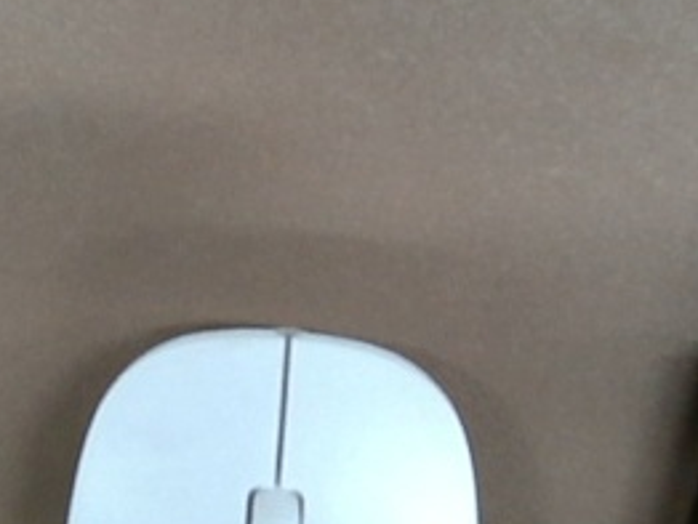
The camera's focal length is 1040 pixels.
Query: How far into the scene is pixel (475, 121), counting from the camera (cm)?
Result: 14.5
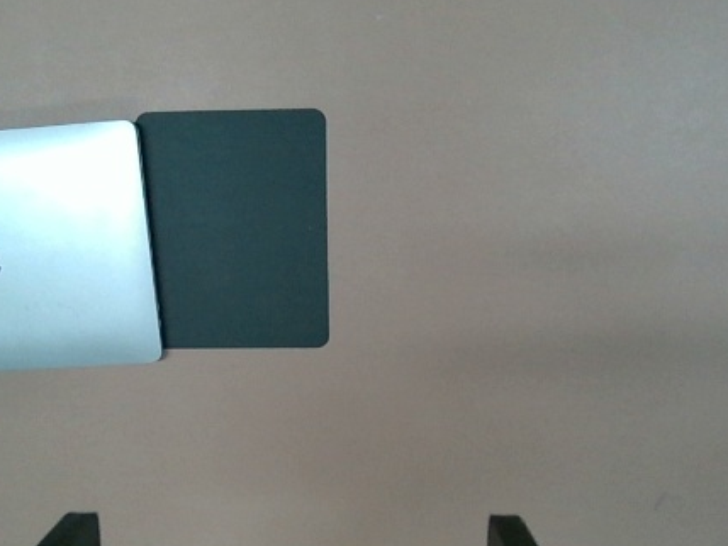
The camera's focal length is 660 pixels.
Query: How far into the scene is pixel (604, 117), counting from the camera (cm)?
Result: 56.8
